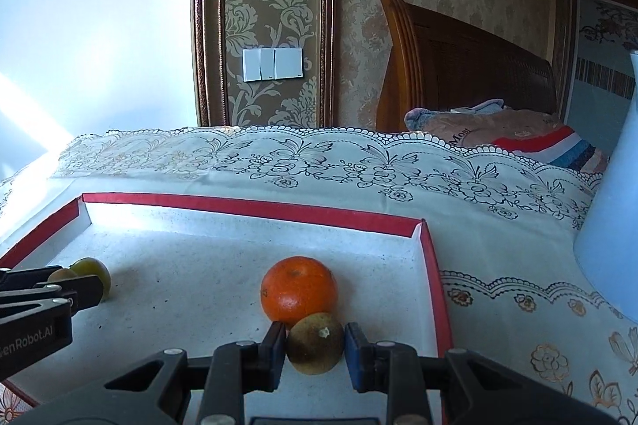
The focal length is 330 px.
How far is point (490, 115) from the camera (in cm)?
106.7
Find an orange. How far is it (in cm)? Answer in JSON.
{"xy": [298, 286], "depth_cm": 17.4}
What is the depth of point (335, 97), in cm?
99.1
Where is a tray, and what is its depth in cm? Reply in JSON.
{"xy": [188, 262], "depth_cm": 23.6}
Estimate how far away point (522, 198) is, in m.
0.350
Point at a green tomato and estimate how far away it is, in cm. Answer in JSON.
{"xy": [85, 266], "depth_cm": 18.4}
